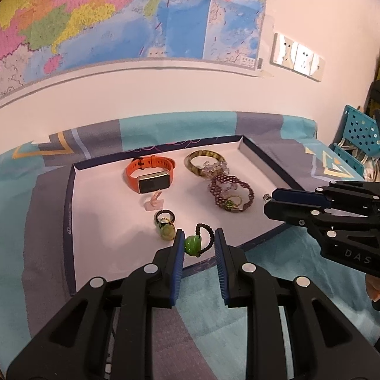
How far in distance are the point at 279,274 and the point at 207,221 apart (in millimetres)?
105

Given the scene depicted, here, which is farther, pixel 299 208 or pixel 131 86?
pixel 131 86

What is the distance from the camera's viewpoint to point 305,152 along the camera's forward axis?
37.1 centimetres

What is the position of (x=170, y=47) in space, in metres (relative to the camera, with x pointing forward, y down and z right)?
(0.243, -0.252, -0.037)

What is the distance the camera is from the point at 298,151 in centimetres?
36.5

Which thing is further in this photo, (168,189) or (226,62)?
(226,62)

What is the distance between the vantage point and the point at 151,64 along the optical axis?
0.255m

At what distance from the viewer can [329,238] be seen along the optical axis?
86 millimetres

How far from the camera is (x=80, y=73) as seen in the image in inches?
8.43

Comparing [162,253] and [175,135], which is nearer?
[162,253]

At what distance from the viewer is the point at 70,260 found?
0.130 m

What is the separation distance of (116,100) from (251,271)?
32.8cm

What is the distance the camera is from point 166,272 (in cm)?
8.1

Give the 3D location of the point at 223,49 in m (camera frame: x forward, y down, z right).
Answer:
(0.274, -0.280, 0.062)

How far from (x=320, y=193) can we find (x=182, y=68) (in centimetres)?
30.5

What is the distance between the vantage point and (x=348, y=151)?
0.615 m

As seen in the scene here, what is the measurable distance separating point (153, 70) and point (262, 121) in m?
0.292
